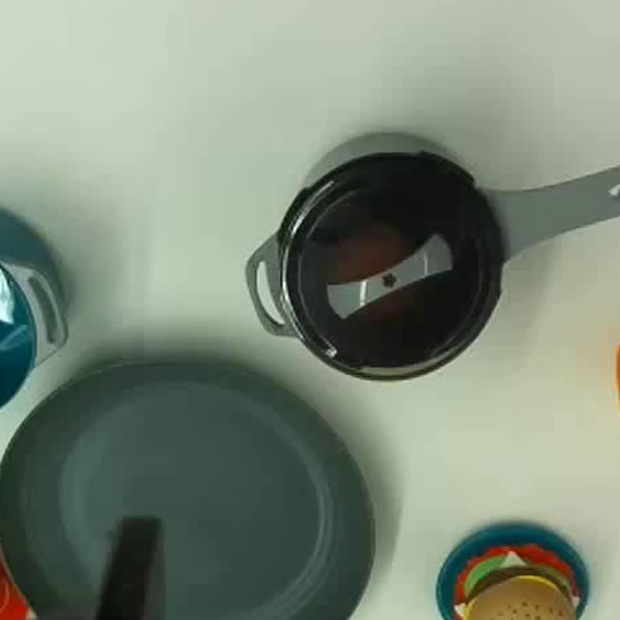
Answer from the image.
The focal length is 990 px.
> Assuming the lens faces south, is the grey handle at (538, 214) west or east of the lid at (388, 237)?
West
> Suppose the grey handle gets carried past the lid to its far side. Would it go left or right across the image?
Left
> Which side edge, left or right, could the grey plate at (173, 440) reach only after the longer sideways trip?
Right
